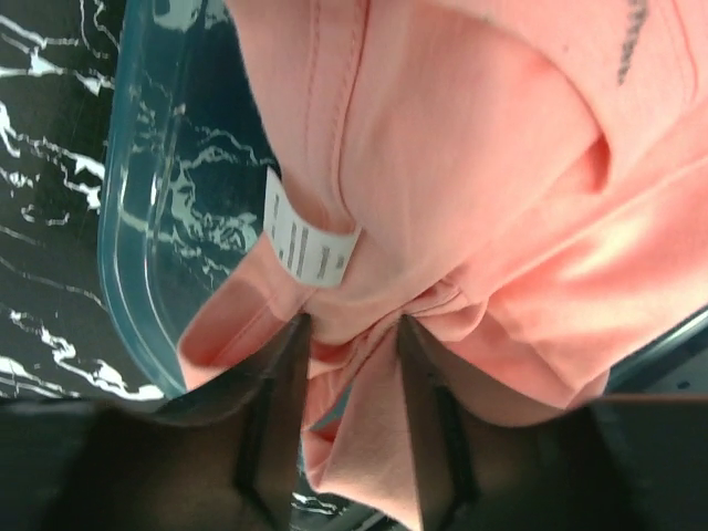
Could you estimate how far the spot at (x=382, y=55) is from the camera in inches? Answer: Roughly 4.0in
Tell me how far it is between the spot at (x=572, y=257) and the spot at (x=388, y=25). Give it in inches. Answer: Roughly 3.6in
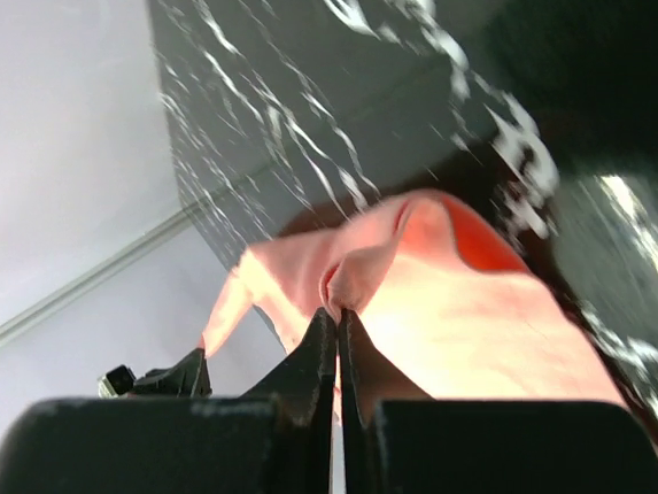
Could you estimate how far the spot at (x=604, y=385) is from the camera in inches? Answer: Roughly 5.8in
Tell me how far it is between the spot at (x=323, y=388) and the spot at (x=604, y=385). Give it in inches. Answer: Roughly 4.6in
